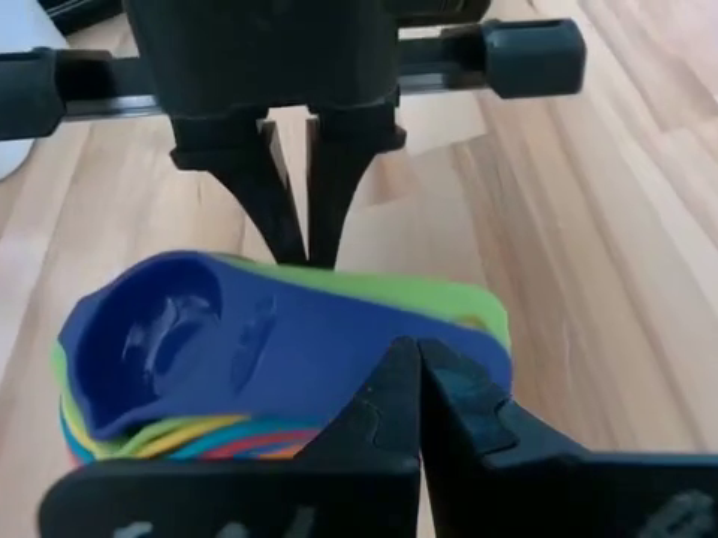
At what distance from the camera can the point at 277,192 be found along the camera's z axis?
159mm

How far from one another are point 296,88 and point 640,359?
14.4cm

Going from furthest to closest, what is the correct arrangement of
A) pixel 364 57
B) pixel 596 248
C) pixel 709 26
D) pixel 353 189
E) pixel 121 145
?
pixel 121 145, pixel 709 26, pixel 596 248, pixel 353 189, pixel 364 57

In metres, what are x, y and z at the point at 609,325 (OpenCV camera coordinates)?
(0.091, 0.020, 0.173)

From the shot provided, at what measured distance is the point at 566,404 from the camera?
164 millimetres

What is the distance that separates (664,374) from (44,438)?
0.26m

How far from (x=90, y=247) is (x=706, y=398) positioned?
0.31 m

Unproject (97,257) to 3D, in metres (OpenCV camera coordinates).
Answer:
(-0.151, -0.006, 0.285)

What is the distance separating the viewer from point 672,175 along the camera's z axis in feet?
0.65

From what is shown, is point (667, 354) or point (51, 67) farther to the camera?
point (667, 354)

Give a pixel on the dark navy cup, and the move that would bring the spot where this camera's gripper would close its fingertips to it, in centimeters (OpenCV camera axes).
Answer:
(183,336), offset (-6.6, 0.1, 3.8)

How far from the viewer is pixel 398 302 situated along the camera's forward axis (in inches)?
5.10

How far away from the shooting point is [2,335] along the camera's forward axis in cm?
27.5

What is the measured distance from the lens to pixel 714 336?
0.16 meters

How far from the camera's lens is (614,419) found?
15.7 centimetres

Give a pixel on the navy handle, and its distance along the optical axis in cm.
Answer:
(349,336), 12.6 cm

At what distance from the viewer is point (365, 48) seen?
0.310 feet

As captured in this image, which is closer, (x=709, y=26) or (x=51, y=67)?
(x=51, y=67)

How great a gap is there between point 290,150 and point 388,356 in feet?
0.70
